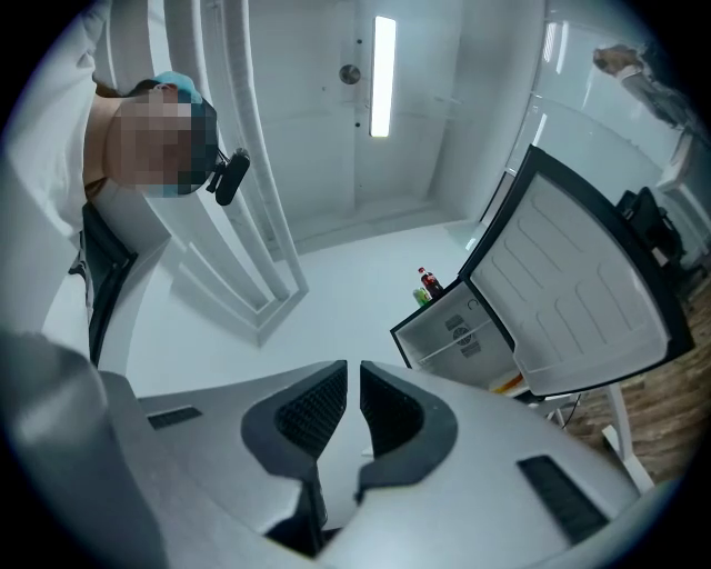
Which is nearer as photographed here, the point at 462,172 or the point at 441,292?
the point at 441,292

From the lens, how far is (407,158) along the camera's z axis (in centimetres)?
203.8

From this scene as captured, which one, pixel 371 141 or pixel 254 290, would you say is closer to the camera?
pixel 254 290

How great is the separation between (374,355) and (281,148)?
7.394 feet

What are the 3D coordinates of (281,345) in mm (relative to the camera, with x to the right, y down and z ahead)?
(-624, 508, 1272)

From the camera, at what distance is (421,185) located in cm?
247.0

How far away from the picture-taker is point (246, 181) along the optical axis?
1515 mm

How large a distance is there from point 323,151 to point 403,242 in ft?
4.750

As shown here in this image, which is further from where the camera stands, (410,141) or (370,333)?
(410,141)

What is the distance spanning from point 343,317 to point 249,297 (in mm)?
863

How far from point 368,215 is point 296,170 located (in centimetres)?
117.9

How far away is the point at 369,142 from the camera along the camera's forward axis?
1.726 metres

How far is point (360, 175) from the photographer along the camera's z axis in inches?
80.77

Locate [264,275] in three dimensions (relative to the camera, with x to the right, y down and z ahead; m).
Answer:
(-0.715, -0.066, 1.205)

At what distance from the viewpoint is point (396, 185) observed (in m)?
2.355

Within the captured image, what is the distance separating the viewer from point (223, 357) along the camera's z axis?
80.4cm

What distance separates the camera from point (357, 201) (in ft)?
7.795
